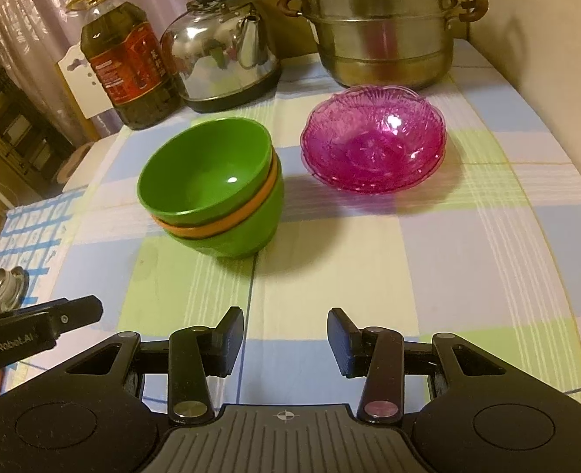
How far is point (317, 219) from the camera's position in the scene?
15.39 inches

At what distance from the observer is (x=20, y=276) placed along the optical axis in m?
0.892

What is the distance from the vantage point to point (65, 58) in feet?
3.779

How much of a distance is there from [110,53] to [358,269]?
1.985 ft

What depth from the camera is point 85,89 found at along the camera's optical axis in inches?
50.66

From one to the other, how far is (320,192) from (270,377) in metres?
0.236

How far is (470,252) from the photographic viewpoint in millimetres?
313

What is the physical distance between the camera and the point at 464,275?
300 millimetres

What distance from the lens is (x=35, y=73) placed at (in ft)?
4.717

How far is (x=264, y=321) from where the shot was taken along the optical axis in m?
0.330

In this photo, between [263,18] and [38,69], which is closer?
[263,18]

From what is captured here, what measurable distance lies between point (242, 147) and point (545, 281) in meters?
0.381

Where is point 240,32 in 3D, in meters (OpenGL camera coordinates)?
(-0.089, 0.371, -0.504)

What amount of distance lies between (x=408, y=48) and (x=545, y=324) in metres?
0.424

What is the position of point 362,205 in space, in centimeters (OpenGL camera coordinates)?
(8.7, 3.7, -38.6)

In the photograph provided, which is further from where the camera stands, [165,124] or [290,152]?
[165,124]

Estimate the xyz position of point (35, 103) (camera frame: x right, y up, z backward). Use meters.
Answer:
(-1.814, 0.948, -1.639)

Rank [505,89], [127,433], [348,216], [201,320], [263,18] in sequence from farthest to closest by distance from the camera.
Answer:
1. [263,18]
2. [505,89]
3. [348,216]
4. [201,320]
5. [127,433]

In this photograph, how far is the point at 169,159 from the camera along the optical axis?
36.4 centimetres

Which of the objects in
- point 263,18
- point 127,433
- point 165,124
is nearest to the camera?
point 127,433

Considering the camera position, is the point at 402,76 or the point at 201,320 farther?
the point at 402,76

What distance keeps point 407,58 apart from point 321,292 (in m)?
0.385

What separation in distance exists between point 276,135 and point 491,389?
1.661ft
